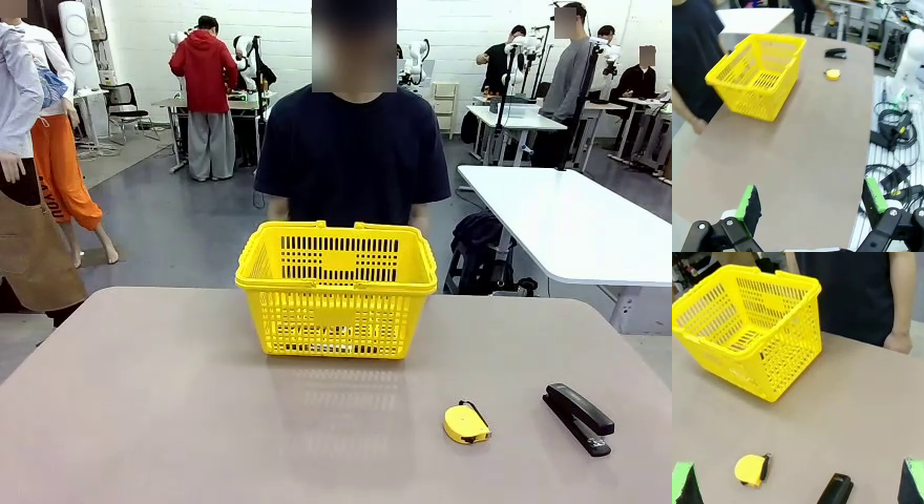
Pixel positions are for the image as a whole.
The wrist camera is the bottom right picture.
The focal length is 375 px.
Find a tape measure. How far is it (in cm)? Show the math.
Pixel: (749, 469)
Edge pixels: (748, 485), (753, 454)
Size in pixels = √((753 − 748)² + (485 − 454)²) = 31 px
Actual size ≈ 6.2 cm
Depth = focal length × actual size ÷ size in pixels = 375 × 6.2 ÷ 31 = 75.0 cm
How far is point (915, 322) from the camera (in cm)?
215.1
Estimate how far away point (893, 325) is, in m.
0.952
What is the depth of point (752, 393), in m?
0.935
